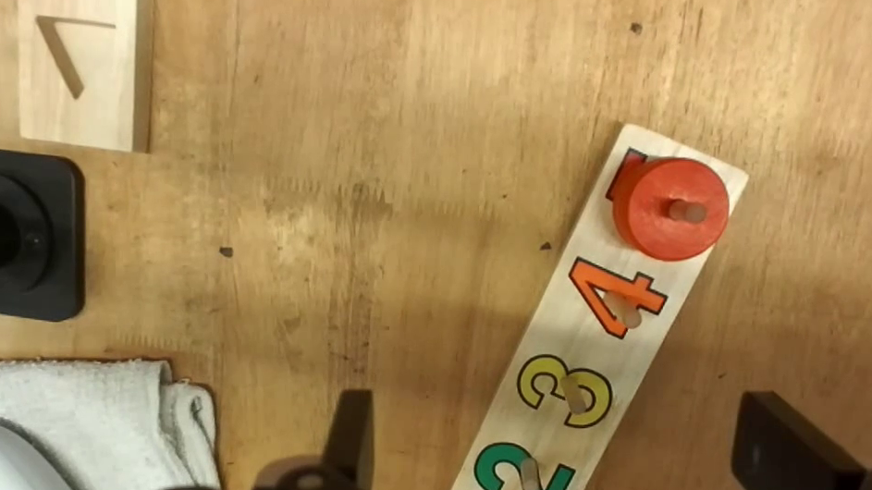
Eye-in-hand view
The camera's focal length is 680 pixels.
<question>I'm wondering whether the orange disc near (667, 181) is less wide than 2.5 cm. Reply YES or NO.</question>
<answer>NO</answer>
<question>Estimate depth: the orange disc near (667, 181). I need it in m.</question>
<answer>0.25 m</answer>
